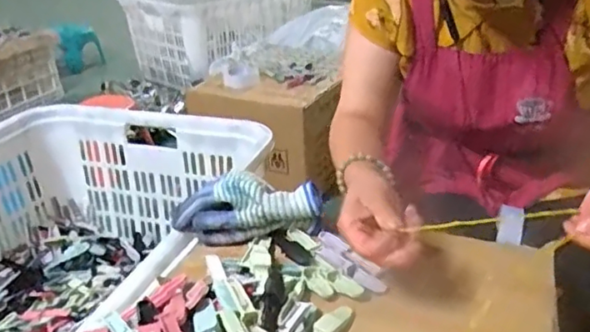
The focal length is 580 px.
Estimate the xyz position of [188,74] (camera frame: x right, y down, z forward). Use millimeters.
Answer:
(-450, -387, 2472)

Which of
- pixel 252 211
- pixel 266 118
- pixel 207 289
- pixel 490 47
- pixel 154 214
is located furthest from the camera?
pixel 266 118

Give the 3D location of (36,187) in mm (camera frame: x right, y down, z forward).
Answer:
(-569, 47, 1282)

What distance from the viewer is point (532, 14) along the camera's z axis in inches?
31.21

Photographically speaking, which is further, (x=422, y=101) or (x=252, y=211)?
(x=422, y=101)

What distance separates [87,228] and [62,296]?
0.232m

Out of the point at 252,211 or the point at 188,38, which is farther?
the point at 188,38

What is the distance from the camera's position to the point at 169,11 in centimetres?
231.3

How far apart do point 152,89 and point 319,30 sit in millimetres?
719

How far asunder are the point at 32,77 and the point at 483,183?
2.073 meters

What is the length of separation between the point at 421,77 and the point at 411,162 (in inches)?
6.68

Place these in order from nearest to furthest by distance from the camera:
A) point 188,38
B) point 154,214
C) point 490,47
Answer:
point 490,47 → point 154,214 → point 188,38

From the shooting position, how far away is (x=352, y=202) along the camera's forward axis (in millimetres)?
635

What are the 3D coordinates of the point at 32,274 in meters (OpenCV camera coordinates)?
(-0.545, 0.225, 1.208)

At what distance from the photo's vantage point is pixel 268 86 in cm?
167.7

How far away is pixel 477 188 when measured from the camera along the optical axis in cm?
93.8

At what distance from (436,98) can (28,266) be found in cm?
89.8

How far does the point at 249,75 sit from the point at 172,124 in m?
0.550

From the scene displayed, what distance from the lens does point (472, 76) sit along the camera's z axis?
0.852 m

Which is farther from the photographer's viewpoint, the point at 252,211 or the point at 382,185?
the point at 252,211

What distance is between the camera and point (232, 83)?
1.708 meters

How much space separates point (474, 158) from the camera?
0.938m

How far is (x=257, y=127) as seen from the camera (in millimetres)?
1160
